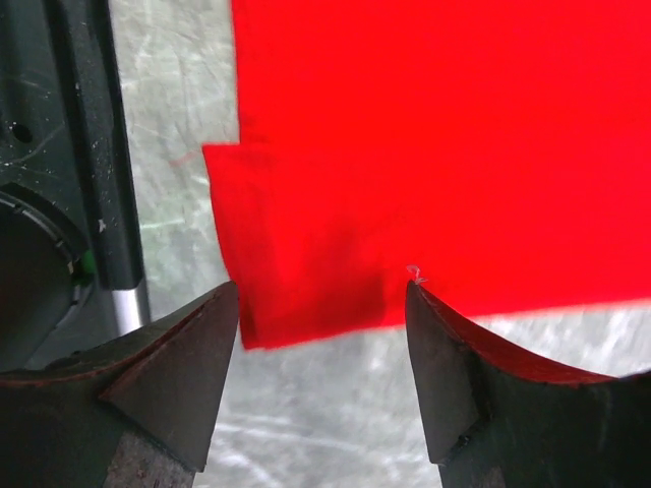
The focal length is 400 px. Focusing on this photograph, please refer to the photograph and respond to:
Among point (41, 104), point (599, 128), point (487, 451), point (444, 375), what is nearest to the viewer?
point (487, 451)

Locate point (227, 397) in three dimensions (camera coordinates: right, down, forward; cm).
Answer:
(-5.8, 8.4, 21.7)

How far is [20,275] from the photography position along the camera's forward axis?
0.126 m

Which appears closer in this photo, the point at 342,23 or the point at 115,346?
the point at 115,346

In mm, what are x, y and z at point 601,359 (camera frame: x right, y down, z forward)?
(155, 68, 229)

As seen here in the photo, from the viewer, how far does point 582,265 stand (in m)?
0.194

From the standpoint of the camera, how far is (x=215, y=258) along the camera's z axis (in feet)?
0.577

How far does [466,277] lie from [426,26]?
110 millimetres

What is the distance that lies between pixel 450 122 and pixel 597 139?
6.5 cm

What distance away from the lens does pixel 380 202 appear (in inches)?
6.62

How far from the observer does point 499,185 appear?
16.9 cm

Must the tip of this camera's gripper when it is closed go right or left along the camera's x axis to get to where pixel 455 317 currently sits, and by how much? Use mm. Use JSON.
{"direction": "right", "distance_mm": 38}

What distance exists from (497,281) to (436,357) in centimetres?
10.7

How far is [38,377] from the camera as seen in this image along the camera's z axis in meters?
0.062

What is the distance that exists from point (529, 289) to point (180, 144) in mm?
173

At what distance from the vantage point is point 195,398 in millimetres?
105

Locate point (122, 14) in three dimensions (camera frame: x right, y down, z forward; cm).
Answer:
(-6.9, -7.5, 13.0)

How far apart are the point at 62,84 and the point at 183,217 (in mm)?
61

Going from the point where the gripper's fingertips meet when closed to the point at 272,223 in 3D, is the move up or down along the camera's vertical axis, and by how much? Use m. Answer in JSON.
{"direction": "up", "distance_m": 0.026}

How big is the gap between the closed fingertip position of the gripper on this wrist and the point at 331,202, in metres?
0.039

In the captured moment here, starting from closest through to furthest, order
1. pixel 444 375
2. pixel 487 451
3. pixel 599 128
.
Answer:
pixel 487 451
pixel 444 375
pixel 599 128

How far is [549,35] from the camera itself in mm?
144

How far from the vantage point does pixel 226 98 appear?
14.5 centimetres

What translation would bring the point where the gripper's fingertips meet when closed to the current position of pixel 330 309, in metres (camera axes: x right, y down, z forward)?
(0.004, 0.013, 0.037)

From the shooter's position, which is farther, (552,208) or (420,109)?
(552,208)

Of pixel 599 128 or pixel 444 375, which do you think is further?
pixel 599 128

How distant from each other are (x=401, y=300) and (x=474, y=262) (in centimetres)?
3.8
